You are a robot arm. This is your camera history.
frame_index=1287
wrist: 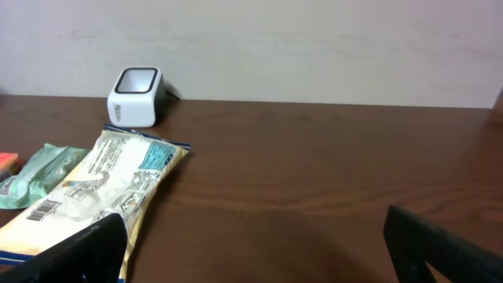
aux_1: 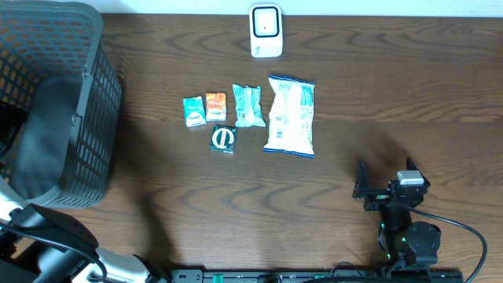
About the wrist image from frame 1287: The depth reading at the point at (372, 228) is 30.0 centimeters.
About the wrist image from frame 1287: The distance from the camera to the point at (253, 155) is 42.7 centimeters.
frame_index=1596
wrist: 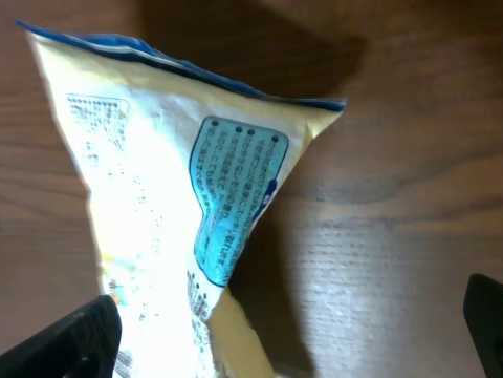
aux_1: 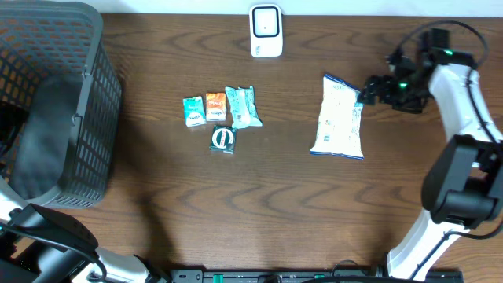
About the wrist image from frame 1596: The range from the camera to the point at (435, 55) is 14.2 centimeters.
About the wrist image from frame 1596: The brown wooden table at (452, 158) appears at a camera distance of 14.9 centimeters.
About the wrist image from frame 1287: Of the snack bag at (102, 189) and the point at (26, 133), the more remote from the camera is the point at (26, 133).
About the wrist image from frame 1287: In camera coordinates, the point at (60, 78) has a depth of 61.8 centimeters.
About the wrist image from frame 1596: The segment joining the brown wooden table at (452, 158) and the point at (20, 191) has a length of 29.9 centimeters.
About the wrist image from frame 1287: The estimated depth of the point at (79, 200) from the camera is 27.4 centimeters.
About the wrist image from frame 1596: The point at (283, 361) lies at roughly 21.9 centimeters from the camera.
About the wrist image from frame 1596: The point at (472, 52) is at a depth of 13.6 centimeters.
